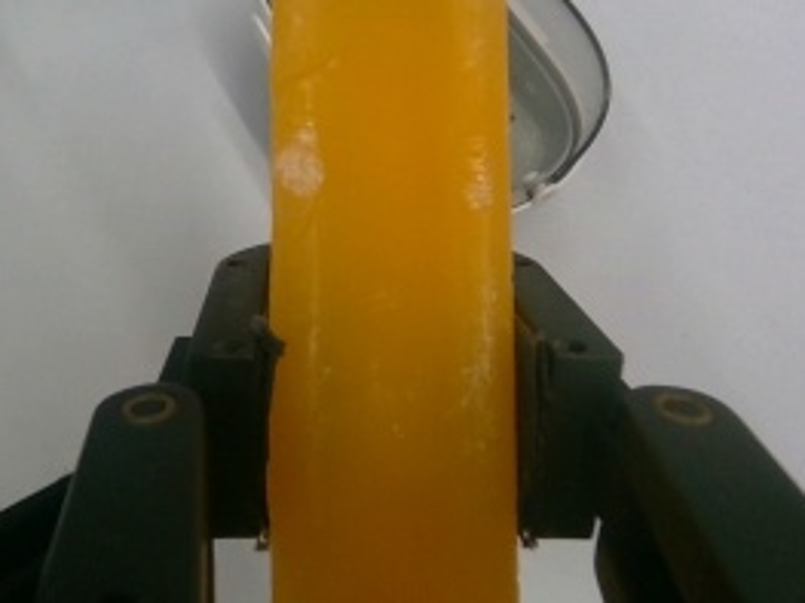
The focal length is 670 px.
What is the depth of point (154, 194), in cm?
25.3
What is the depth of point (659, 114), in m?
0.269
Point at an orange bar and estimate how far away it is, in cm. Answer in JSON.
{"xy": [393, 423], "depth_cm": 8.1}
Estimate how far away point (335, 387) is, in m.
0.082
